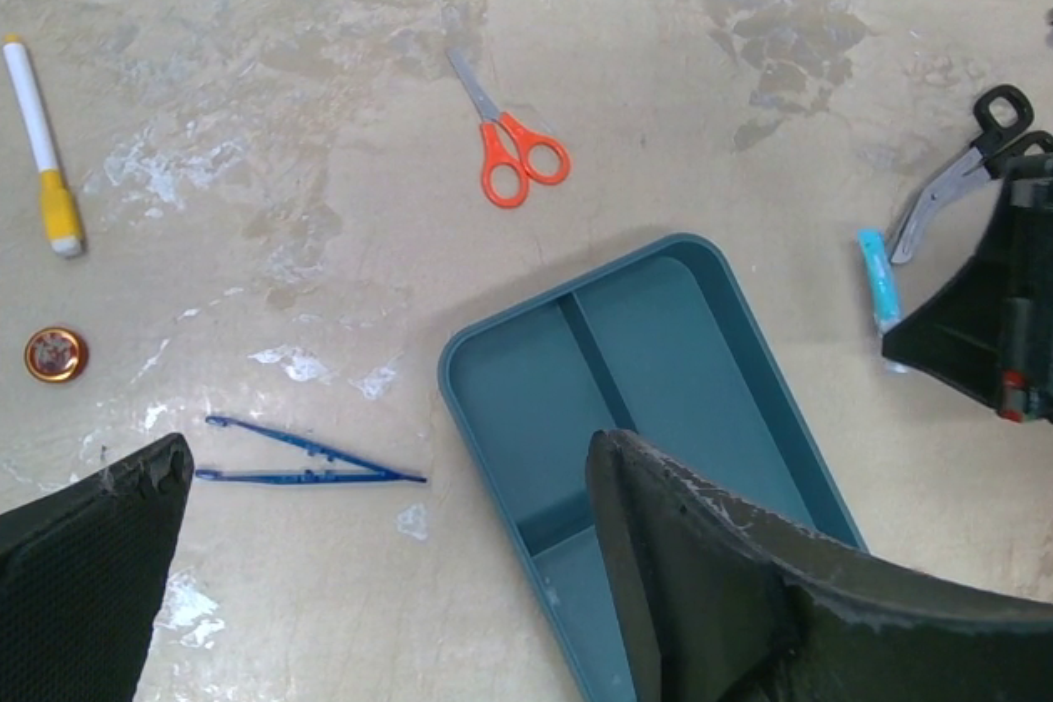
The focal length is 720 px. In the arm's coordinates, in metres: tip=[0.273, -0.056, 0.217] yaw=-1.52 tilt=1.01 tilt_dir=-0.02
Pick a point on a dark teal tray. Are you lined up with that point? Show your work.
Dark teal tray: pixel (634, 351)
Spot straight below the gripper: (375, 450)
Offset right in the image ≈ 0.132 m
Offset up in the image ≈ 0.050 m
Image right, in the arm's axes = (cos(yaw), sin(yaw)) = (cos(-1.52), sin(-1.52)) = (0.051, -0.999)
Image up, in the arm's axes = (-sin(yaw), cos(yaw)) = (0.999, 0.051)
Move = offset right × image right + offset up × image up = 0.132 × (0.051, -0.999) + 0.050 × (0.999, 0.051) = (0.057, -0.129) m
Target = tip + move = (0.273, -0.056) + (0.057, -0.129) = (0.330, -0.185) m
Distance to move = √(0.057² + (-0.129)²) = 0.141 m
Lined up (within 0.02 m)? 0.141 ≥ 0.02, so no
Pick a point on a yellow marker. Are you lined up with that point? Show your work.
Yellow marker: pixel (57, 203)
Spot straight below the gripper: (375, 450)
Offset right in the image ≈ -0.151 m
Offset up in the image ≈ 0.114 m
Image right, in the arm's axes = (cos(yaw), sin(yaw)) = (cos(-1.52), sin(-1.52)) = (0.051, -0.999)
Image up, in the arm's axes = (-sin(yaw), cos(yaw)) = (0.999, 0.051)
Move = offset right × image right + offset up × image up = -0.151 × (0.051, -0.999) + 0.114 × (0.999, 0.051) = (0.106, 0.157) m
Target = tip + move = (0.273, -0.056) + (0.106, 0.157) = (0.379, 0.101) m
Distance to move = √(0.106² + 0.157²) = 0.189 m
Lined up (within 0.02 m)? 0.189 ≥ 0.02, so no
